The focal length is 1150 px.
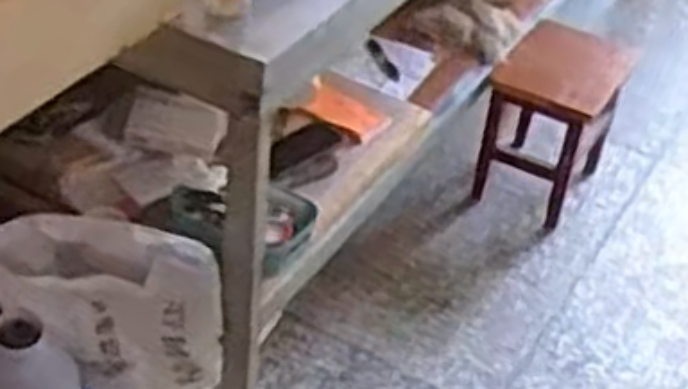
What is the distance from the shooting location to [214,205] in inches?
67.86

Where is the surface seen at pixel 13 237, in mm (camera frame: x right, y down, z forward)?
(-479, 62, 1639)

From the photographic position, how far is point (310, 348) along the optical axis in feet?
7.01

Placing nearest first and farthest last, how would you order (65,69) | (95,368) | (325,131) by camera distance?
(65,69) < (95,368) < (325,131)

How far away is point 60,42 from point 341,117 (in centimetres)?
90.9

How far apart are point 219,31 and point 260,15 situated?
0.06 m

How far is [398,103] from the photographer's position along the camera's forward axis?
214.2cm

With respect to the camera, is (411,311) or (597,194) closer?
(411,311)

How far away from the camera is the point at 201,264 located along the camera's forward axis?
5.534 ft

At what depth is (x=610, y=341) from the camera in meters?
2.27

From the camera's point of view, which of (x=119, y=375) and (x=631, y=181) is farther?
(x=631, y=181)

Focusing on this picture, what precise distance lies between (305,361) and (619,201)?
0.91 metres

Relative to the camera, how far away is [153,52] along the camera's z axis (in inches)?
56.16

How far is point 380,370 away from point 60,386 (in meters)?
0.70

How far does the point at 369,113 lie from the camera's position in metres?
2.11

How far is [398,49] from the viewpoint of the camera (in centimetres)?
237.5

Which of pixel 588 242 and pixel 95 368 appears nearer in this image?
pixel 95 368

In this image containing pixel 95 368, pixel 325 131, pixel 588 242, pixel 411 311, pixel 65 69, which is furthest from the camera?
pixel 588 242

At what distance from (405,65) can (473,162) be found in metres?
0.28

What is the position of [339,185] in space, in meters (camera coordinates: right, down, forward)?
(-0.008, -0.015, 1.968)

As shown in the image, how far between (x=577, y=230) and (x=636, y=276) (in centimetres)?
15.8

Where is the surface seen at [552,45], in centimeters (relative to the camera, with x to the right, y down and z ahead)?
(41.1, -29.4, 233.3)

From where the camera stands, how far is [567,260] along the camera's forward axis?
243.7cm
